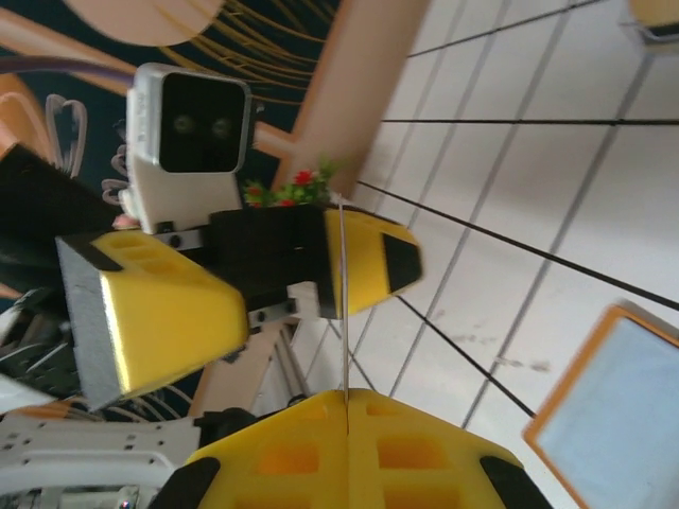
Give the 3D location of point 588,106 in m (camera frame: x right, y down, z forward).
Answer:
(0.184, -0.112, 0.306)

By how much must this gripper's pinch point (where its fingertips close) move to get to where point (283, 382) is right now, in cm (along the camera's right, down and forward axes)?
(-9.4, 17.1, 60.5)

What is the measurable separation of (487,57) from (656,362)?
351 millimetres

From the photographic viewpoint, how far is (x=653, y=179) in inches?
9.80

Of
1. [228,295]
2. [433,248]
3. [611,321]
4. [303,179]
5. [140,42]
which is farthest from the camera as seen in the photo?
[140,42]

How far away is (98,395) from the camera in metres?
0.128

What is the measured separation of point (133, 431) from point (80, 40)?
20.35 inches

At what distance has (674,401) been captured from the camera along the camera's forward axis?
0.200 m

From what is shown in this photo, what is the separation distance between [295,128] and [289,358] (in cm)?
38.2

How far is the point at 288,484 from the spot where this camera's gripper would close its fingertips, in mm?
37

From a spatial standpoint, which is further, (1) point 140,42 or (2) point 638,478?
(1) point 140,42

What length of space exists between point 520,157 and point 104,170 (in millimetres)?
575

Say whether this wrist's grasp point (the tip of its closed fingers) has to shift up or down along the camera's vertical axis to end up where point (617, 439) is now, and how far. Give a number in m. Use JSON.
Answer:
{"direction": "down", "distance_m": 0.060}

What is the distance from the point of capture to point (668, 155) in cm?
24.4

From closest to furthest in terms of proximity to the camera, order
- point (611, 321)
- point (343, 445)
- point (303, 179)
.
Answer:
point (343, 445) < point (611, 321) < point (303, 179)

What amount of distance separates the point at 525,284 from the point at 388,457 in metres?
0.273

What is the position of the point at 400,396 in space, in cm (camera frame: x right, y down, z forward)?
(6.0, 13.3, 40.6)

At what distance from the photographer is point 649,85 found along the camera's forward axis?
26.8 cm

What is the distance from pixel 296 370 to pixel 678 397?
0.526 metres

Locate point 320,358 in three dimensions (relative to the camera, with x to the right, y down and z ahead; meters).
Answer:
(-0.026, 0.142, 0.596)

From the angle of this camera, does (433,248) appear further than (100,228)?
Yes

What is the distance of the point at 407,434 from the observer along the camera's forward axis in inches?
2.75

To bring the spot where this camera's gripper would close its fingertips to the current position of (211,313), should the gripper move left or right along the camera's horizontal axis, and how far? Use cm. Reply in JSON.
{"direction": "left", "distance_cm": 3.6}

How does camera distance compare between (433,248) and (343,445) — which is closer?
(343,445)

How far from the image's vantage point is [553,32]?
36.2 centimetres

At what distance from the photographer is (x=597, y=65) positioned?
0.309m

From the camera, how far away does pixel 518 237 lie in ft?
1.090
